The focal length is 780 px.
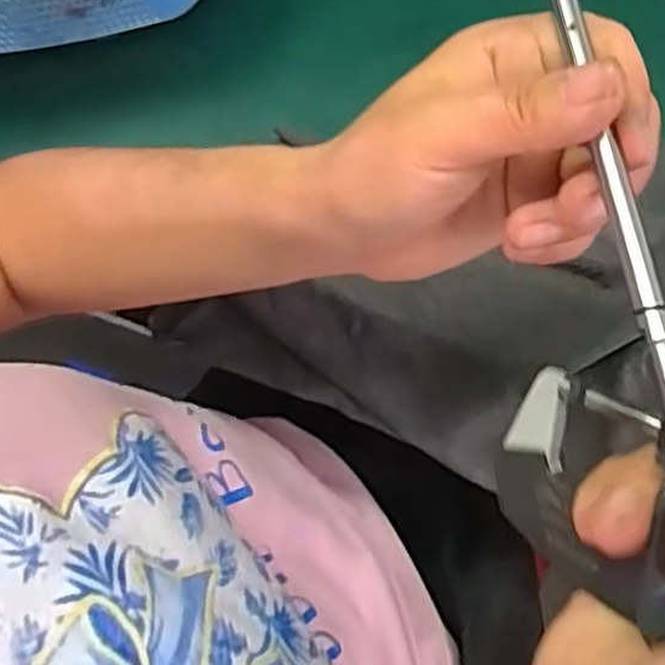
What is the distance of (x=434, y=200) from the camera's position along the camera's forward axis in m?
0.213

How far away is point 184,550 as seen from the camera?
0.908 feet

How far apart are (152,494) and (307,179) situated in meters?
0.118

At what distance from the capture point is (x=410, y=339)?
0.372 m

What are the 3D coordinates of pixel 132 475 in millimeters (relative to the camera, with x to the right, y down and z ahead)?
(-61, 41, 280)

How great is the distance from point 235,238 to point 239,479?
0.129 metres

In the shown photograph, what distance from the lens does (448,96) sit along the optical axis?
0.656 feet

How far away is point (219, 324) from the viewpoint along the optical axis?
0.388 m

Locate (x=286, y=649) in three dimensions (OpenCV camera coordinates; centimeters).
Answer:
(-1.1, 9.6, 28.1)

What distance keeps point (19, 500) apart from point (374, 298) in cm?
17.8

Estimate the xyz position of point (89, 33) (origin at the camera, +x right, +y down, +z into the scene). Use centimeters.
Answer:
(-13.3, -16.9, 43.0)

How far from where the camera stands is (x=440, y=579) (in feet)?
1.507

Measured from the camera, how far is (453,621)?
0.448 m

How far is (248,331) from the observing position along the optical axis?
15.09 inches

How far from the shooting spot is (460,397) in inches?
14.14
